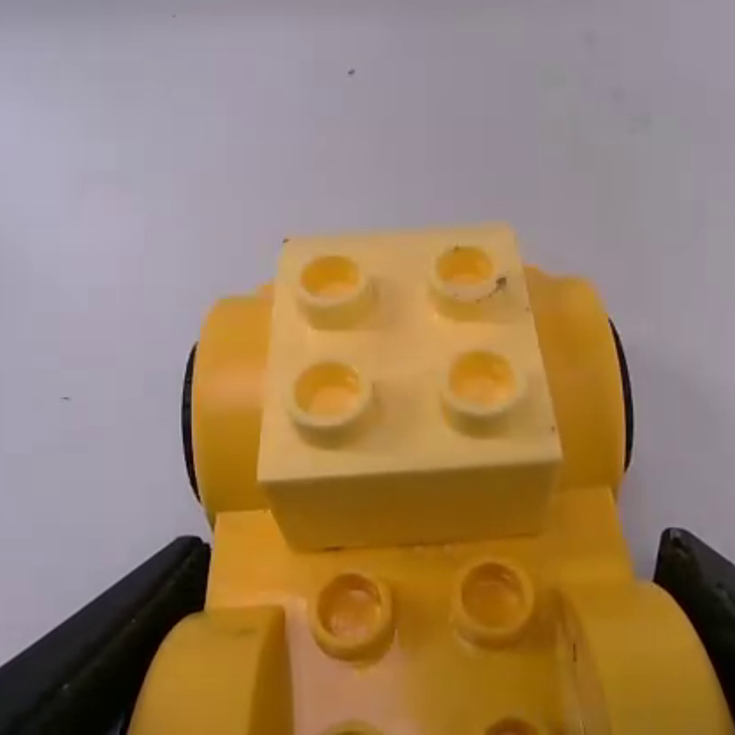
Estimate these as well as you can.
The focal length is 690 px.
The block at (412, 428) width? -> It's about 3.1cm across.
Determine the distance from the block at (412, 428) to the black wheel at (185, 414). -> It comes to 3.8cm.
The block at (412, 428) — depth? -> 7.4cm.
